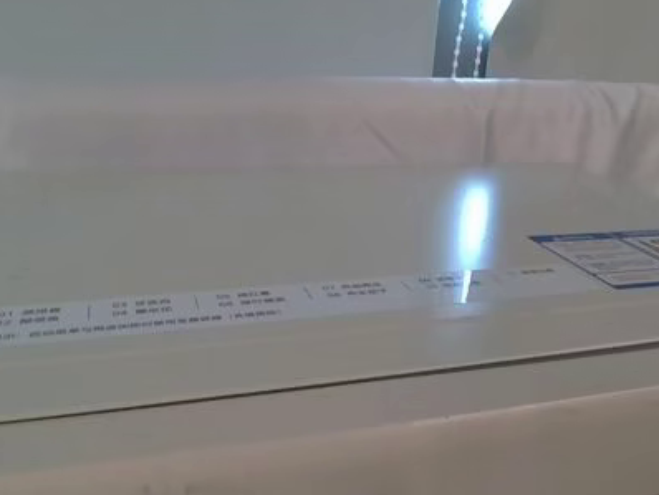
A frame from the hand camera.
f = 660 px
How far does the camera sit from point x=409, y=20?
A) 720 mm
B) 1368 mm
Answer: A
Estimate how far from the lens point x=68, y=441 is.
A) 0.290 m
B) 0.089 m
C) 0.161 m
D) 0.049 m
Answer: C
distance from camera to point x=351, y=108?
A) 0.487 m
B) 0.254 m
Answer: A
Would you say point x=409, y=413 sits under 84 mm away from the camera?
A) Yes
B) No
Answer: B
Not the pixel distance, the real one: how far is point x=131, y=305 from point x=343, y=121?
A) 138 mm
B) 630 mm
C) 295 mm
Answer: C
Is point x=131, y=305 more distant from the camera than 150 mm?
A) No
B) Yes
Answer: B
